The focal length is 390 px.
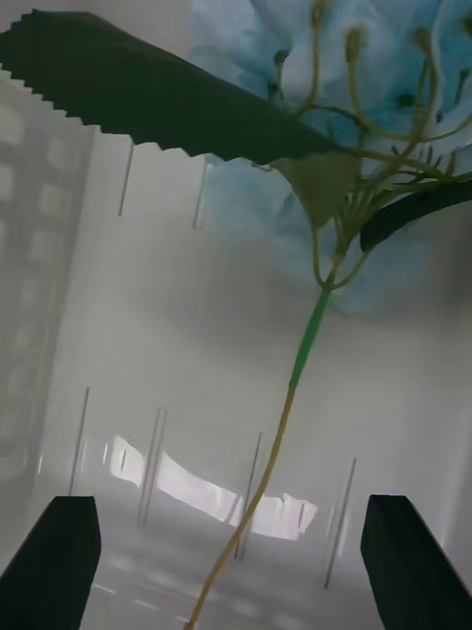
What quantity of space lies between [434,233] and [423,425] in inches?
3.89

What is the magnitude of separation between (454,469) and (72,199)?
0.844 feet

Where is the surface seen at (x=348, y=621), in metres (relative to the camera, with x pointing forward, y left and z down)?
(0.204, -0.062, 0.164)

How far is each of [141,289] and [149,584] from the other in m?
0.173

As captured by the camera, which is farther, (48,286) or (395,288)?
(48,286)

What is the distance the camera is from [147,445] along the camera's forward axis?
0.746ft

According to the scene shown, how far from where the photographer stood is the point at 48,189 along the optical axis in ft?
0.692

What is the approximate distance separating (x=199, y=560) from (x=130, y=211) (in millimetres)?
208

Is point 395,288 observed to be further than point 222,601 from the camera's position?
No

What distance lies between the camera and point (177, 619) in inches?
8.32

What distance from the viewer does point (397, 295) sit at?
0.197 metres

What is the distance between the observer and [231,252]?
0.216 metres

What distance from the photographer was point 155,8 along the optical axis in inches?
7.58

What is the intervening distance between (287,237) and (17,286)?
147mm

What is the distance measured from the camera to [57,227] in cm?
22.3

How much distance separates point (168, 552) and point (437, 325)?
0.198 metres

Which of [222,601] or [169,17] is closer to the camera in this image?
[169,17]

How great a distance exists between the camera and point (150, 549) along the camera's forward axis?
0.745 ft

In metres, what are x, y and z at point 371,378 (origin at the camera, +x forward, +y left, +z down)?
(0.202, -0.072, 0.033)

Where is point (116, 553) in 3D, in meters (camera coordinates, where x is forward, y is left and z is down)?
(0.231, 0.071, 0.144)

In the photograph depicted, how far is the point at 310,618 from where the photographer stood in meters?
0.208
